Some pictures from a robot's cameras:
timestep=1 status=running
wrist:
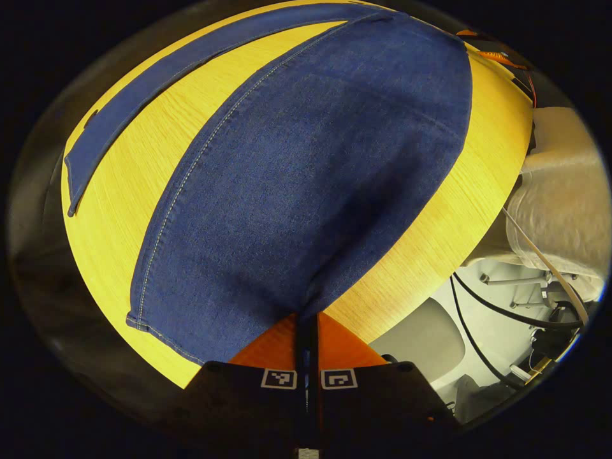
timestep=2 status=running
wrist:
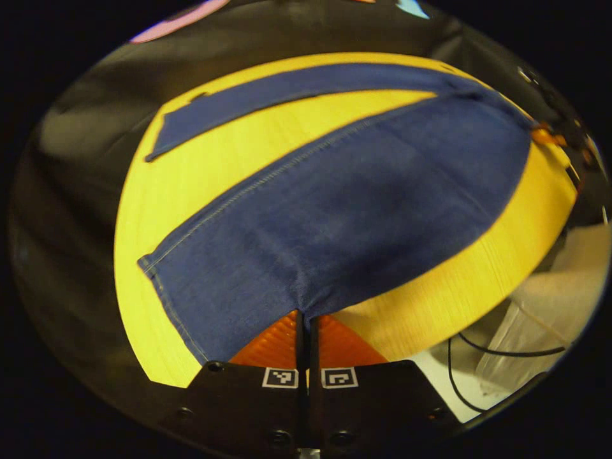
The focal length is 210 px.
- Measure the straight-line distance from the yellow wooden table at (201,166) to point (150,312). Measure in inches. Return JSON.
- {"result_in": 6.9}
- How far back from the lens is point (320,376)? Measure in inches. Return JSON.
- {"result_in": 2.2}
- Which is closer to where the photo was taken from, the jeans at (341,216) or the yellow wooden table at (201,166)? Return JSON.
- {"result": "jeans"}
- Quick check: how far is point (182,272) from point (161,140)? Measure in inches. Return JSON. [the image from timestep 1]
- {"result_in": 5.5}
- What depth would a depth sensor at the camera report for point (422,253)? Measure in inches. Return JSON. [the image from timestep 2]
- {"result_in": 4.8}
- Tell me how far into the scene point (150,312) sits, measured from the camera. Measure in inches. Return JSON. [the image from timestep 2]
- {"result_in": 5.2}
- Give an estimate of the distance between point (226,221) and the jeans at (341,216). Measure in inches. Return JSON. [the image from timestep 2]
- {"result_in": 3.4}
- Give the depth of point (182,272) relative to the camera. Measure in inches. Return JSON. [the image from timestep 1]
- {"result_in": 5.4}
